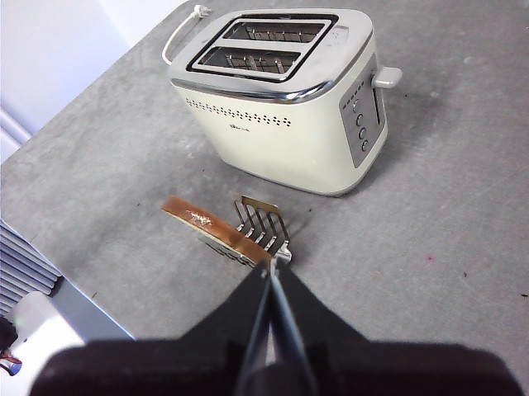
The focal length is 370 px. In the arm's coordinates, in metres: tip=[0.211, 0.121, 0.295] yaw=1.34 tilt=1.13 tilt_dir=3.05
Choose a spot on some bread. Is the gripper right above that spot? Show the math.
Bread: pixel (207, 225)
Going straight down, the gripper lands: below the image
Gap right in the image ≈ -0.103 m
Gap up in the image ≈ 0.153 m
Image right, in the arm's axes = (cos(yaw), sin(yaw)) = (cos(1.34), sin(1.34)) = (0.229, 0.973)
Image up, in the arm's axes = (-sin(yaw), cos(yaw)) = (-0.973, 0.229)
Move = gap right * image right + gap up * image up = -0.103 * (0.229, 0.973) + 0.153 * (-0.973, 0.229) = (-0.172, -0.065) m
Target = tip + move = (0.211, 0.121) + (-0.172, -0.065) = (0.039, 0.056) m
Length of the move = sqrt((-0.172)^2 + (-0.065)^2) = 0.184 m
Lined up (within 0.02 m)? 0.184 >= 0.02, so no
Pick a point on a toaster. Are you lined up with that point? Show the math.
Toaster: pixel (281, 124)
Going straight down, the gripper lands: below the image
Gap right in the image ≈ -0.027 m
Gap up in the image ≈ 0.265 m
Image right, in the arm's axes = (cos(yaw), sin(yaw)) = (cos(1.34), sin(1.34)) = (0.229, 0.973)
Image up, in the arm's axes = (-sin(yaw), cos(yaw)) = (-0.973, 0.229)
Move = gap right * image right + gap up * image up = -0.027 * (0.229, 0.973) + 0.265 * (-0.973, 0.229) = (-0.264, 0.034) m
Target = tip + move = (0.211, 0.121) + (-0.264, 0.034) = (-0.053, 0.155) m
Length of the move = sqrt((-0.264)^2 + 0.034^2) = 0.266 m
Lined up (within 0.02 m)? 0.266 >= 0.02, so no
